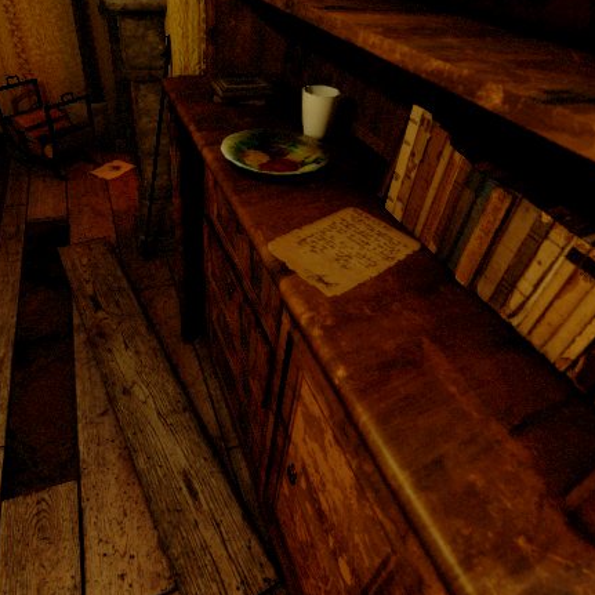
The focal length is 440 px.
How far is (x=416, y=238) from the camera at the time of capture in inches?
39.4

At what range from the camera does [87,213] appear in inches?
101

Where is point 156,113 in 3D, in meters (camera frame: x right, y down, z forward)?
(-0.66, -0.86, 1.95)

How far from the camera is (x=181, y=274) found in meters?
1.65

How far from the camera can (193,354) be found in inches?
74.4

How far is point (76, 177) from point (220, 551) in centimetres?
256

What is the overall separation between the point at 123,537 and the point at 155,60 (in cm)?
179

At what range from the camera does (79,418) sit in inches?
62.9

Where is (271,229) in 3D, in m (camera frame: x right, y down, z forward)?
(-0.06, -0.15, 0.96)

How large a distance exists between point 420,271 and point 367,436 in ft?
1.31

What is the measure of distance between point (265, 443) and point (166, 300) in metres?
1.11

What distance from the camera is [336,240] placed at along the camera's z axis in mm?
952

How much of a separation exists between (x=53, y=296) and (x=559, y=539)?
2137mm

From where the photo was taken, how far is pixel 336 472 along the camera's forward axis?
85cm

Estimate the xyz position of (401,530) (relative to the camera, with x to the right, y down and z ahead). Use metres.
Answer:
(0.14, 0.31, 0.63)

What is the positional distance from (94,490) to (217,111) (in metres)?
1.33

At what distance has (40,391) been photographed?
5.50 ft

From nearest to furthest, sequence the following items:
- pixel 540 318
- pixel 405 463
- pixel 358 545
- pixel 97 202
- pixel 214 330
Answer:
pixel 405 463
pixel 540 318
pixel 358 545
pixel 214 330
pixel 97 202

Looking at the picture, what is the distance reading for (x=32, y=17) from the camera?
2.73 meters

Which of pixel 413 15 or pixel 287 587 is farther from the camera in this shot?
pixel 287 587

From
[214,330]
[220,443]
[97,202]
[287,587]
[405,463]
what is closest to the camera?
[405,463]

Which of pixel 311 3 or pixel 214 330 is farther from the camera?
pixel 214 330
